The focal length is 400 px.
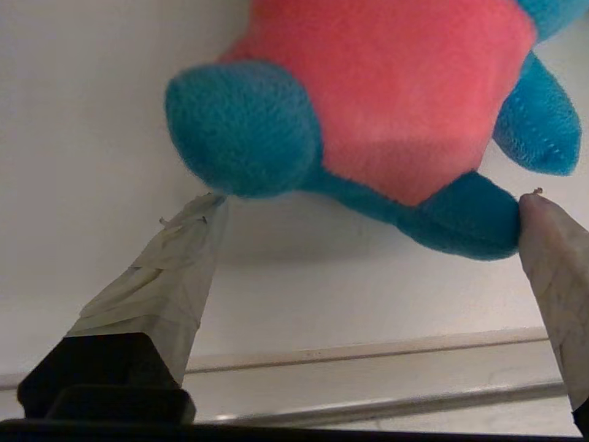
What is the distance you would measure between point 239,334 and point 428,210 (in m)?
0.09

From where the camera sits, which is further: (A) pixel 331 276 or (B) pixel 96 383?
(A) pixel 331 276

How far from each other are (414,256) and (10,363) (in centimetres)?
15.6

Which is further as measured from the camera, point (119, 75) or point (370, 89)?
point (119, 75)

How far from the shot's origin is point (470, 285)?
0.533ft

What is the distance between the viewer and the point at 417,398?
164mm

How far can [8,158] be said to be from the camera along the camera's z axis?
0.15m

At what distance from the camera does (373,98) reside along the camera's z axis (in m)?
0.10

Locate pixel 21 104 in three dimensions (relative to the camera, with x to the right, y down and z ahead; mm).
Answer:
(-99, -43, 155)

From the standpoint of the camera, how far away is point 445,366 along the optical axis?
0.537ft

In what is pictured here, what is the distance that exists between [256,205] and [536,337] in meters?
0.14

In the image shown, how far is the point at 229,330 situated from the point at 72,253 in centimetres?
6.4

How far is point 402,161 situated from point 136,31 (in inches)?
4.59

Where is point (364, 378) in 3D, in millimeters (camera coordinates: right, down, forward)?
(29, 65, 161)

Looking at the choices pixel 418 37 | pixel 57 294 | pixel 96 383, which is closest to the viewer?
pixel 96 383

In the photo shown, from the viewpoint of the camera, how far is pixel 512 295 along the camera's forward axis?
6.45 inches

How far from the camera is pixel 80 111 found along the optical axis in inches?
6.15

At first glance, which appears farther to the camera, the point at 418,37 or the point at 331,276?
the point at 331,276

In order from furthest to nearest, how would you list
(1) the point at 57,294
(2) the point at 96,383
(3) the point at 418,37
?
(1) the point at 57,294 → (3) the point at 418,37 → (2) the point at 96,383

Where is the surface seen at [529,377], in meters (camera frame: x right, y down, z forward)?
(0.105, 0.070, 0.166)

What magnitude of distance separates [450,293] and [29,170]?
0.556ft

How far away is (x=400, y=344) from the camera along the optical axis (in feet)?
0.53

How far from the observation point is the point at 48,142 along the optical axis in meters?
0.15
